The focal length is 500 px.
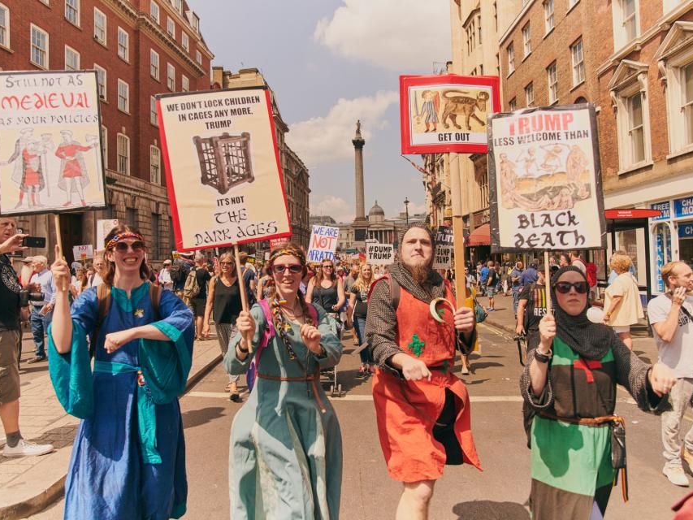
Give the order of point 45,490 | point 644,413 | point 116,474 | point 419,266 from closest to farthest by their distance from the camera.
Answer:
point 116,474, point 419,266, point 45,490, point 644,413

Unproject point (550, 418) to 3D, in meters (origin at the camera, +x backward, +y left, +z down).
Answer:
(-2.70, -1.10, 0.86)

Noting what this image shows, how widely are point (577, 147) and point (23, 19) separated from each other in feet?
81.0

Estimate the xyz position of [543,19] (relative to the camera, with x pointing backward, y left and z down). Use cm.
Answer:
(-2268, -892, -1093)

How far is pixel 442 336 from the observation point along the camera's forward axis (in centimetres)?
295

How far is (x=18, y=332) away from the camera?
182 inches

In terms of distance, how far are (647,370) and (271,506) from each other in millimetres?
2105

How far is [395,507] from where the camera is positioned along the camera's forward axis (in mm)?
3715

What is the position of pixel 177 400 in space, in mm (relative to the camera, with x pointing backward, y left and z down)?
(-2794, 945, 788)

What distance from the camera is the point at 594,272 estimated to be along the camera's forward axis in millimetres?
11325

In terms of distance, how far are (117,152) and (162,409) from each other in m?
29.2

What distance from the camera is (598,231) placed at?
3.32 m

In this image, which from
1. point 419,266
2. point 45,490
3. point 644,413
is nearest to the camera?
point 419,266

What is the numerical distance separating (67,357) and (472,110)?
522cm

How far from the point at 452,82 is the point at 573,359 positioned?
14.5 feet

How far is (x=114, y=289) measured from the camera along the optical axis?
2766 millimetres

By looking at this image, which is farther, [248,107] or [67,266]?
[248,107]

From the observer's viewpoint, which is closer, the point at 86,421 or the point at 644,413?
the point at 86,421

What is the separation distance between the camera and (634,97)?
1612 cm

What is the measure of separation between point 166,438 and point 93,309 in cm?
79

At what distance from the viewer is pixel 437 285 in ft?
10.2

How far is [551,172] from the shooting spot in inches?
132
